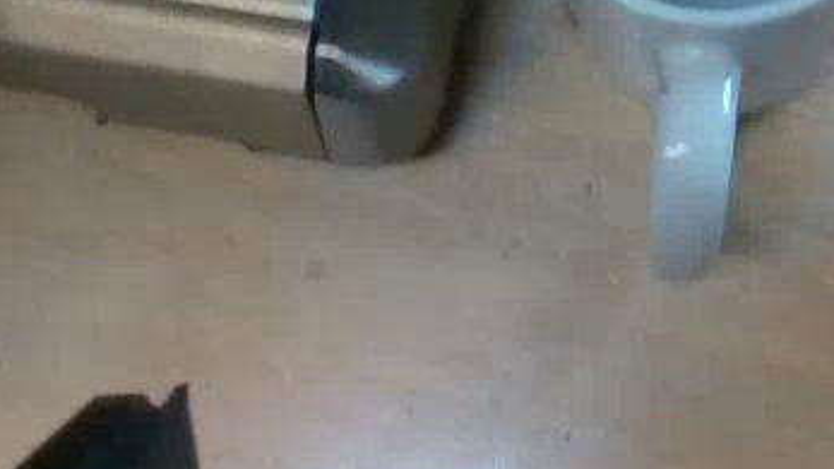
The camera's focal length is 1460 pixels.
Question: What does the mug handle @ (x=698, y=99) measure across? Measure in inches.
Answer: Around 0.6 inches across.

